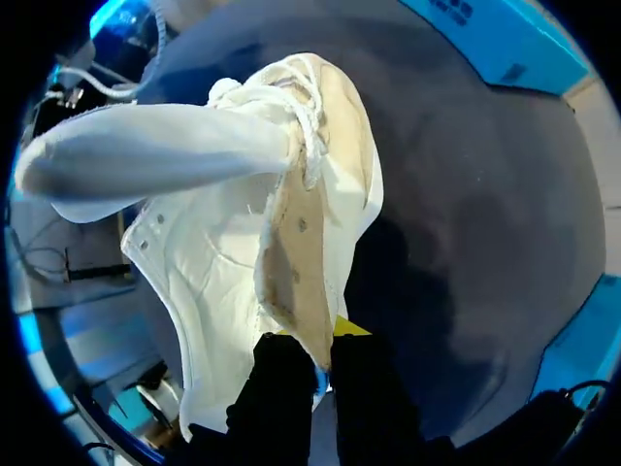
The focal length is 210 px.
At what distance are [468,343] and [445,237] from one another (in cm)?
12.7

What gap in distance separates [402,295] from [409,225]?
0.07 metres

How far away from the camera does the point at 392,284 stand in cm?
18.0

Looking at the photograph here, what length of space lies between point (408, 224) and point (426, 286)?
6.2cm

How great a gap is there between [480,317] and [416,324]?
0.262 feet

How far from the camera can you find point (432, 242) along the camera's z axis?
171 millimetres

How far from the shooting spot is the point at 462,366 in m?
0.17

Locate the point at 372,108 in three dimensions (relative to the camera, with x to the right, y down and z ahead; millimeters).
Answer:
(49, -135, 175)

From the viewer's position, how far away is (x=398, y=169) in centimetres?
17.4

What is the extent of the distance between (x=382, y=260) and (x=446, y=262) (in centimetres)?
6.5

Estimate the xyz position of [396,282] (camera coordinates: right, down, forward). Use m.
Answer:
(0.067, 0.041, 0.179)

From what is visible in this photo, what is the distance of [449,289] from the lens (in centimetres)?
16.9

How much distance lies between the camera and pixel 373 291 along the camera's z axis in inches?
7.21

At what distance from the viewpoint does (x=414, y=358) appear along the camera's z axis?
17.7cm

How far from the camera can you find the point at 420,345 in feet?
0.58

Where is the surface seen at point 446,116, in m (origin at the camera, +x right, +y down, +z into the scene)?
(0.132, -0.131, 0.161)

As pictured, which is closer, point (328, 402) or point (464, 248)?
point (464, 248)

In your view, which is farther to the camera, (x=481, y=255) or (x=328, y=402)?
(x=328, y=402)

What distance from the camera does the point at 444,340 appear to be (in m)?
0.17

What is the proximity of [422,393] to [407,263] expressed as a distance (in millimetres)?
172
